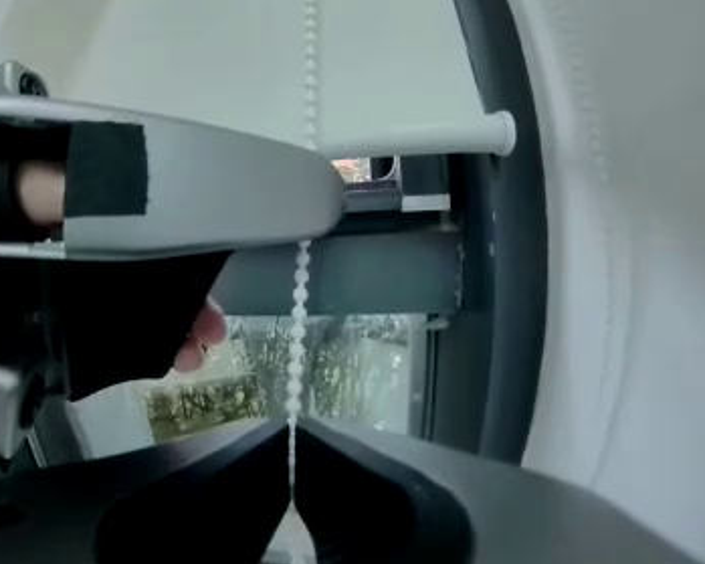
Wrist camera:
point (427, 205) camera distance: 0.202 m
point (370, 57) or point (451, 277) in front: point (370, 57)
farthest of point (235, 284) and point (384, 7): point (235, 284)
